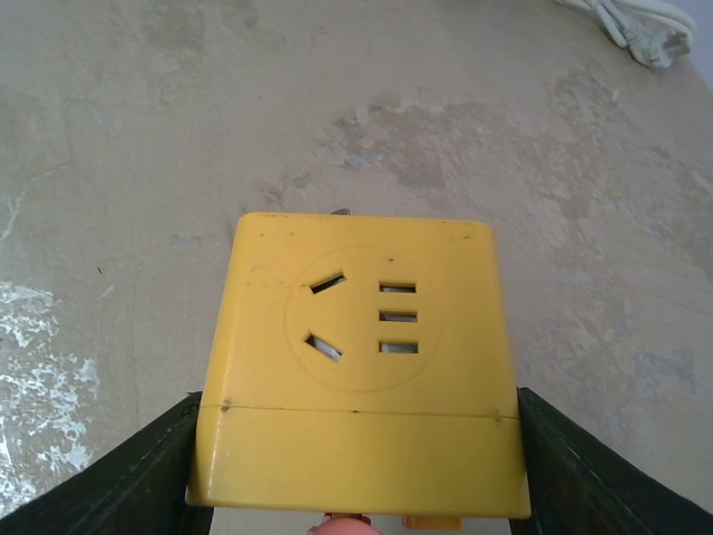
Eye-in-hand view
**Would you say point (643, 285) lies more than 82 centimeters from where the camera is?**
no

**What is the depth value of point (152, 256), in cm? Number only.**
24.4

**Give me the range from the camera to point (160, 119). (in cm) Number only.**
27.8

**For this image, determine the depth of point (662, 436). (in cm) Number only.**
28.8

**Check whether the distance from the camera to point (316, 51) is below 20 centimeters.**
no

